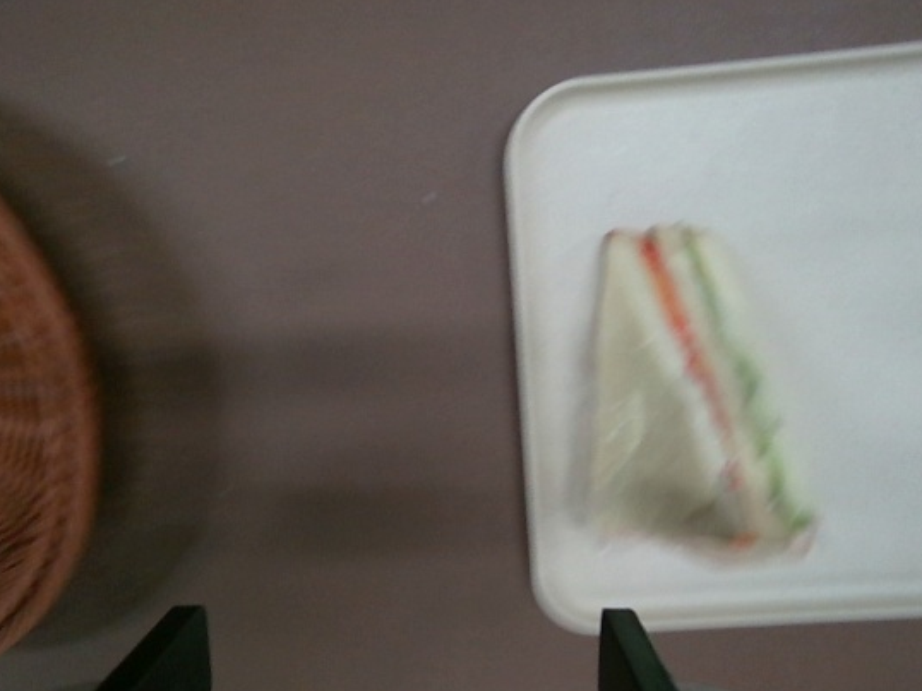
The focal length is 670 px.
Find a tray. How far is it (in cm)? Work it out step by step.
Location: (544, 575)
Edge pixels: (750, 61), (780, 623)
Apparent size = √((780 - 750)² + (623 - 61)²) = 563 px
True size ≈ 27.3 cm
Depth = focal length · true size / apparent size = 670 · 27.3 / 563 = 32.5 cm
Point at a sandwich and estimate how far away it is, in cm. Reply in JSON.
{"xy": [698, 396], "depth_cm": 32.0}
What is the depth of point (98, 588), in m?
0.36
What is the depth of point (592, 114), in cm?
29.2
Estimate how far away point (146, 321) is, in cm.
32.6
